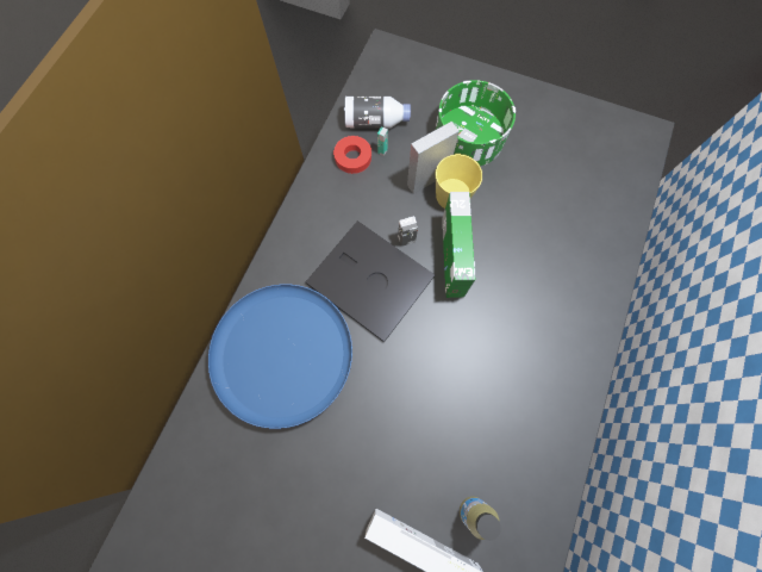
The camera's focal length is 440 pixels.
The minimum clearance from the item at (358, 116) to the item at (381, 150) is 1.2 inches.
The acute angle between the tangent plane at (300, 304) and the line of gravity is 88 degrees.
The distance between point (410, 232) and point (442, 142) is 6.1 inches.
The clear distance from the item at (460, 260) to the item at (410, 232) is 2.0 inches.
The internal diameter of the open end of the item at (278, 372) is 9.0 inches.
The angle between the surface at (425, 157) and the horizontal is 89 degrees.
